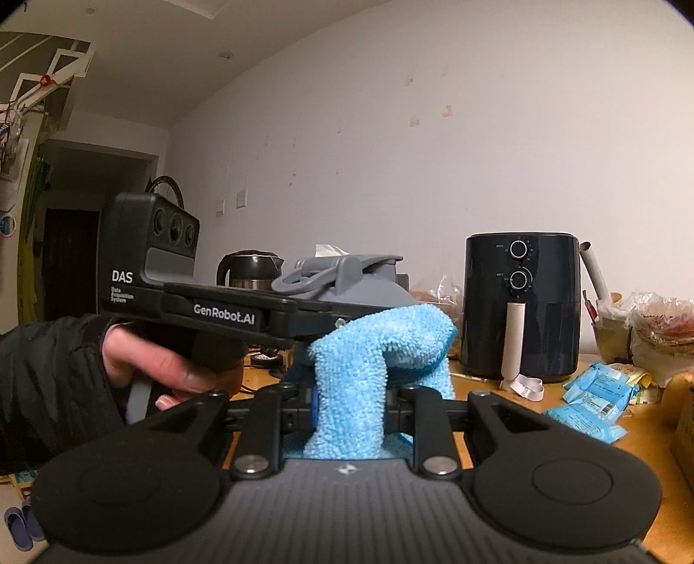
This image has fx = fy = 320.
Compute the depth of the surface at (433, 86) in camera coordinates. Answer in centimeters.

Around 108.2 cm

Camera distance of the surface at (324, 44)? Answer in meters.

Around 1.417 m

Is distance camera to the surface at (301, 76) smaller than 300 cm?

Yes

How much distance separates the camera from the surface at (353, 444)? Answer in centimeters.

Around 8.7 cm

